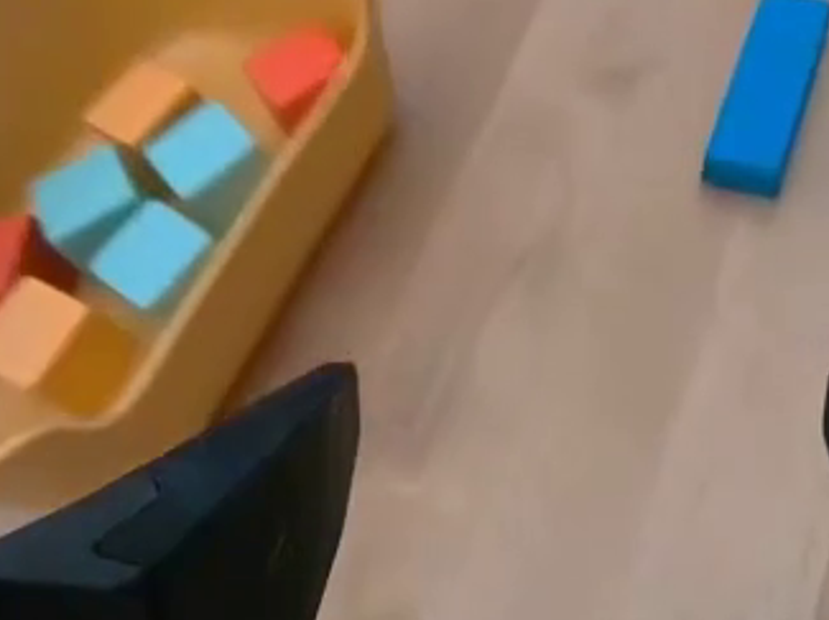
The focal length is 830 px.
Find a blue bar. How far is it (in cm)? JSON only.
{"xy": [771, 93], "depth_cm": 26.5}
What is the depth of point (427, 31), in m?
0.323
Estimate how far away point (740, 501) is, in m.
0.220
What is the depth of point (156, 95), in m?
0.283
